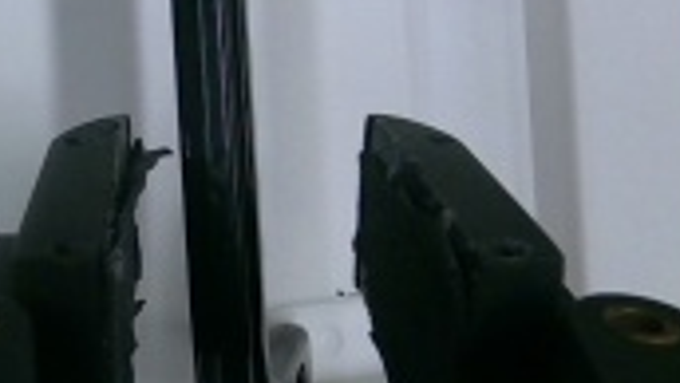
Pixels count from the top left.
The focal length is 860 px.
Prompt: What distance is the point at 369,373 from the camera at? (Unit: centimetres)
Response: about 13.5 centimetres

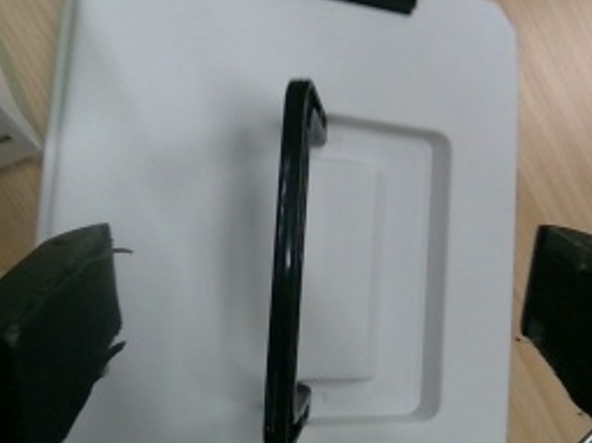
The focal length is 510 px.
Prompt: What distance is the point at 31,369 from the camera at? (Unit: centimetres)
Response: about 6.3 centimetres

